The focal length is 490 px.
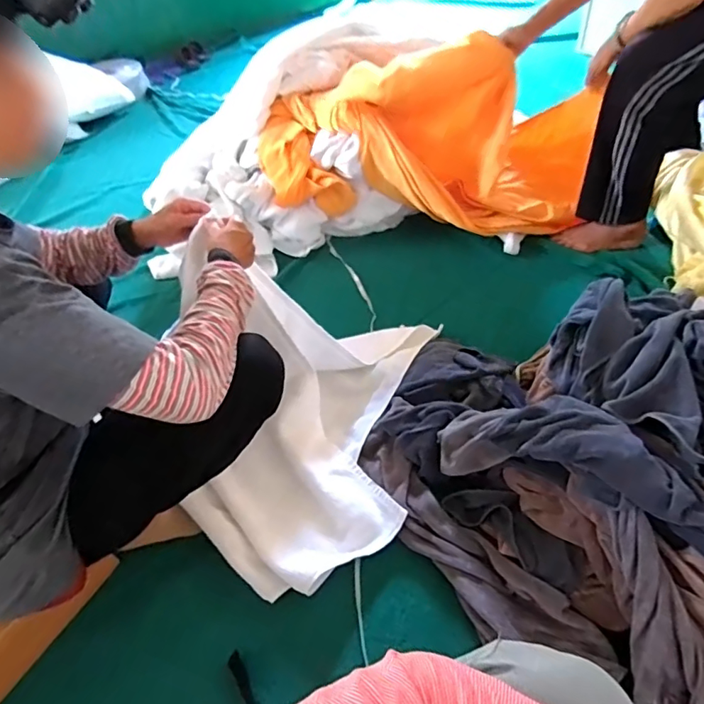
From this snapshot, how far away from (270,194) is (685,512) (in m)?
1.10

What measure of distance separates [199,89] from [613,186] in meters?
1.97

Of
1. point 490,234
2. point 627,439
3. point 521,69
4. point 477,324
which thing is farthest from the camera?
point 521,69

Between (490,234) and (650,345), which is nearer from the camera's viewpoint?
(650,345)

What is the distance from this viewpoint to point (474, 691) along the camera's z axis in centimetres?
24.4

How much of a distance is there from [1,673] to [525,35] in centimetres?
152.7

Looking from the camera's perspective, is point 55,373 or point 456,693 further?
point 55,373

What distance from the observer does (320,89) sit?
130.9cm

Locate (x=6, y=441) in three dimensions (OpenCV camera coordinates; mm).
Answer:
(-385, 100, 551)

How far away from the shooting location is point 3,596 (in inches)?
23.35

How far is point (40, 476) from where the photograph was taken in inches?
24.03

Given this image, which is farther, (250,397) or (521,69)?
(521,69)

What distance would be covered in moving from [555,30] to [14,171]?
2425 mm

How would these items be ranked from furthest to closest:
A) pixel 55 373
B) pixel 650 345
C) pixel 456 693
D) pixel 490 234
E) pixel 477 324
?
pixel 490 234
pixel 477 324
pixel 650 345
pixel 55 373
pixel 456 693

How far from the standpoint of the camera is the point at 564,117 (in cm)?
122.0

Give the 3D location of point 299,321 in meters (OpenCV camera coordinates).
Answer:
(-0.097, -0.055, 0.907)

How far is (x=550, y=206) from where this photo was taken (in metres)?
1.24

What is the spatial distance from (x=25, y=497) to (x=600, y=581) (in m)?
0.75

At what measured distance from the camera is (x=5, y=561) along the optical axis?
0.58 metres

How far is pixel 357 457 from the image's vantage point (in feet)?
2.87

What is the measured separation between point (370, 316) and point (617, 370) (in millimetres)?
565

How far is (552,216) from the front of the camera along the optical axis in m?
1.25

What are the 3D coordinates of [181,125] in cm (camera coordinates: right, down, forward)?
(-72.5, -96.0, 209.9)
